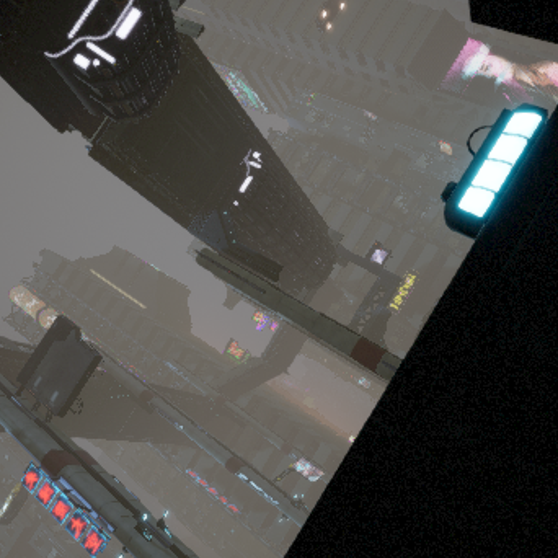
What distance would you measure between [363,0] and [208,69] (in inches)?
2316

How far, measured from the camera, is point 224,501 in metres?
58.0

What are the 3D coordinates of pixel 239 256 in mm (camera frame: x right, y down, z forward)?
(-1571, -837, 22190)

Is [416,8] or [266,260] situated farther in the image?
[416,8]

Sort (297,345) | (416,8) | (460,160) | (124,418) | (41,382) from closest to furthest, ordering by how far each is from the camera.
(41,382) < (124,418) < (297,345) < (460,160) < (416,8)

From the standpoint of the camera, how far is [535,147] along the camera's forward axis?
4565mm

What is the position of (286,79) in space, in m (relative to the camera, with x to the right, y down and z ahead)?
(1.51, -29.41, 80.64)

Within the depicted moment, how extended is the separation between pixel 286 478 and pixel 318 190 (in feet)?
117

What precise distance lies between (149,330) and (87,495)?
52.4 meters

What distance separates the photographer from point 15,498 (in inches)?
1975

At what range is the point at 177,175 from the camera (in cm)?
2235

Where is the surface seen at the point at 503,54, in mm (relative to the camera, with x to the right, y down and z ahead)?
(29562, -29123, 68214)

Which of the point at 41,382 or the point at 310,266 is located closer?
the point at 41,382

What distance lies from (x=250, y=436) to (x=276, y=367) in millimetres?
9961

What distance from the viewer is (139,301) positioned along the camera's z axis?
262 feet

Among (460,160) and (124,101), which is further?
(460,160)

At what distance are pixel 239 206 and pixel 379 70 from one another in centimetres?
5361

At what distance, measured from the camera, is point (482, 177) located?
4654 mm

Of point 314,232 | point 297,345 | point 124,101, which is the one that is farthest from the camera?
point 297,345

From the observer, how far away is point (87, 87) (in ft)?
53.4

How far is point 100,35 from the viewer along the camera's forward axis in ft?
47.8

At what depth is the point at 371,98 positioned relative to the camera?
241 feet

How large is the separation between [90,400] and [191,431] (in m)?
9.90
